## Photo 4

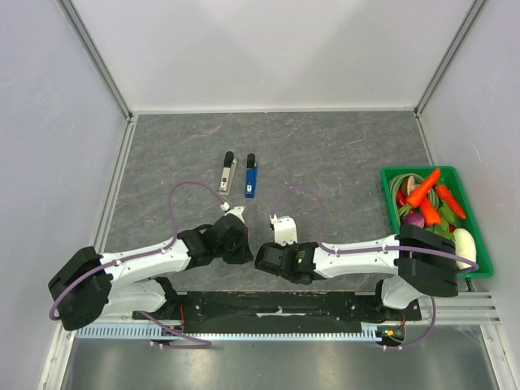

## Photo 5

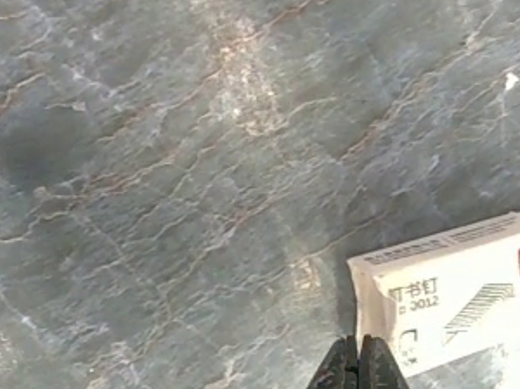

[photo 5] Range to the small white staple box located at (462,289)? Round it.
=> 16 cm
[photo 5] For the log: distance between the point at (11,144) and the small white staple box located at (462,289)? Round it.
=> 10 cm
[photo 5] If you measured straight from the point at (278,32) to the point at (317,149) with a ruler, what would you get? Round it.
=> 3 cm
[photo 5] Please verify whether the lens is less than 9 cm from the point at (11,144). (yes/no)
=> no
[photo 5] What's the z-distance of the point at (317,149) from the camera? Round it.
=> 16 cm
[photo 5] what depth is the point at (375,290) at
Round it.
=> 16 cm
